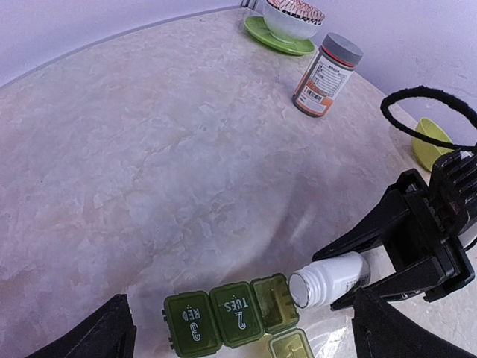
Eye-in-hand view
Splitting the image down the middle and listing items per half, on which half's list, left or right, does the green bowl @ (428,153) not appear?
=> left
Which of the grey cap @ (337,45) or the white bottle @ (317,285) could the wrist camera touch with a shorter straight move?
=> the white bottle
